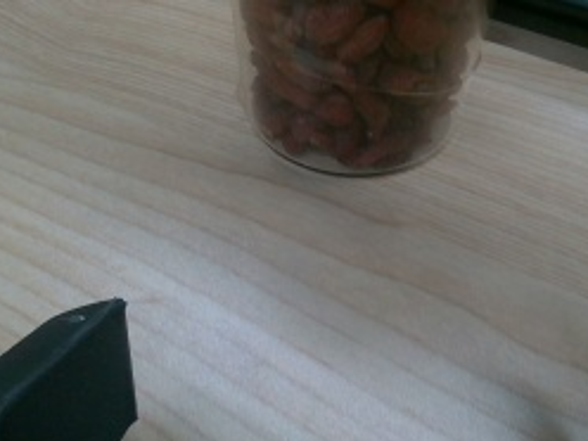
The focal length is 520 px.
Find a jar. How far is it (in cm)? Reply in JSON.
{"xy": [356, 65], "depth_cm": 11.3}
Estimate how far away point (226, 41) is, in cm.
17.4
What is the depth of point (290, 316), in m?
0.119
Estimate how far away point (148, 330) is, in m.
0.117
